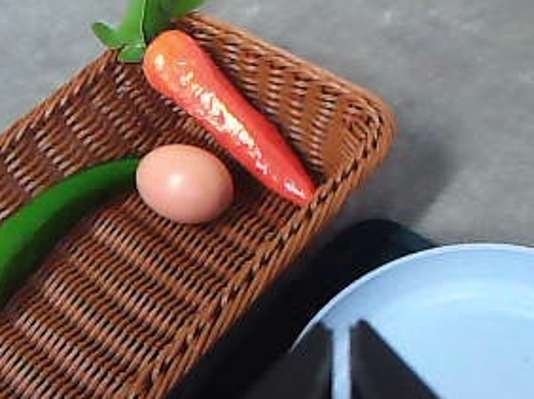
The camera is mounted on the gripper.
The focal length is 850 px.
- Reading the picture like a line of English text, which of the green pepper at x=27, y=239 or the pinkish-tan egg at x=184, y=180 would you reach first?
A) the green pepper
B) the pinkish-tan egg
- A
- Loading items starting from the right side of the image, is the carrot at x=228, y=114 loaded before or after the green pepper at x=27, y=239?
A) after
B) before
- B
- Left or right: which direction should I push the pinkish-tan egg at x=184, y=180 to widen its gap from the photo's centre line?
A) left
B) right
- A
